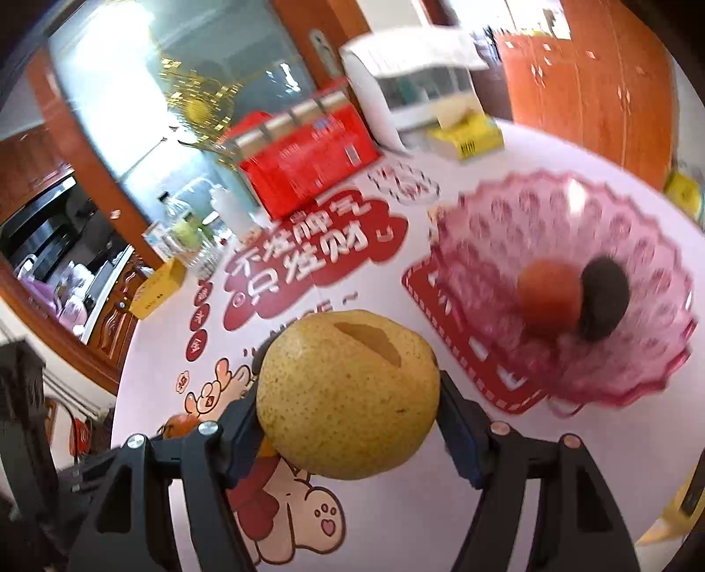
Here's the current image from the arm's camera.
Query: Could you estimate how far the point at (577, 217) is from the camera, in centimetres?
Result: 22.4 cm.
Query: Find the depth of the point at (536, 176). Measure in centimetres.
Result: 24.3 cm.
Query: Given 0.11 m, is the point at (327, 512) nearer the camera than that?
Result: No.
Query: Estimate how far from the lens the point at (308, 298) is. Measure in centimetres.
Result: 35.4 cm.
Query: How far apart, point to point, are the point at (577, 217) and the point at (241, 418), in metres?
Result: 0.365 m.
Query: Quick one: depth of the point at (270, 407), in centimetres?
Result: 8.2 cm.
